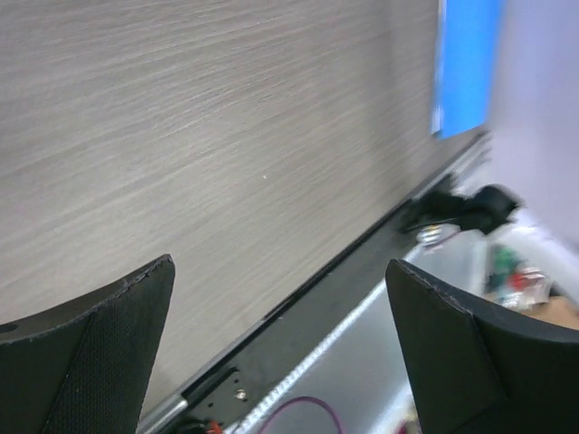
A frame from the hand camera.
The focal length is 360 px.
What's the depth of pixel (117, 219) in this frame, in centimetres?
The estimated depth of pixel (117, 219) from the camera is 31.1 cm.
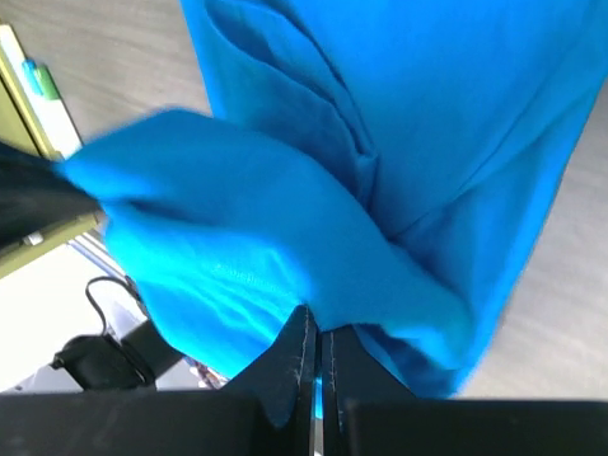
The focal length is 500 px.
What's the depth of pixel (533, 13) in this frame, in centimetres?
The estimated depth of pixel (533, 13) from the camera is 15.1 cm.
